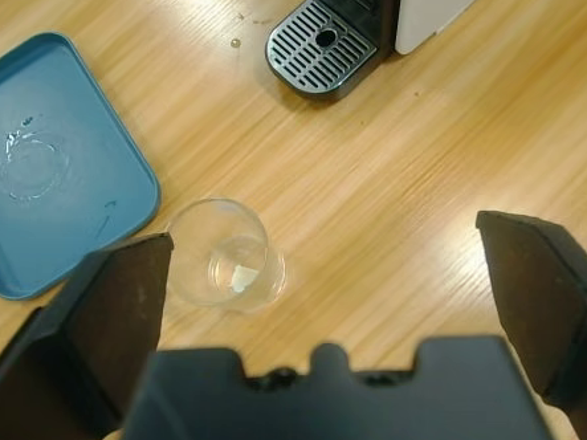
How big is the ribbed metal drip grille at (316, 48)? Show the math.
True size ≈ 7.2 cm
Edge pixels: (286, 79), (343, 22)
Apparent size = sqrt((343 - 286)^2 + (79 - 22)^2) = 81 px
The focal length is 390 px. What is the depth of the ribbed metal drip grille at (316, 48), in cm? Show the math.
Distance from the camera = focal length * true size / apparent size = 390 * 7.2 / 81 = 34.7 cm
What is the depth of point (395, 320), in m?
0.317
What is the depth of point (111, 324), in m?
0.088
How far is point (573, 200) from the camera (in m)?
0.324
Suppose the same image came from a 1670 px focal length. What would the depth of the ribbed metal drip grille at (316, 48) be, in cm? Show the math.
Distance from the camera = focal length * true size / apparent size = 1670 * 7.2 / 81 = 148.4 cm
